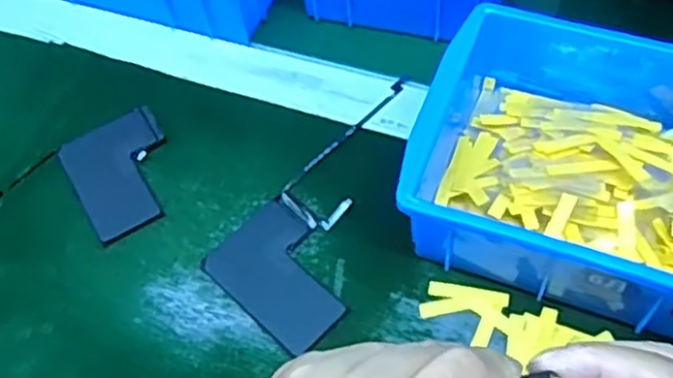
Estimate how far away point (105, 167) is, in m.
0.409
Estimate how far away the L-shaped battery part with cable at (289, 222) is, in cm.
39.5
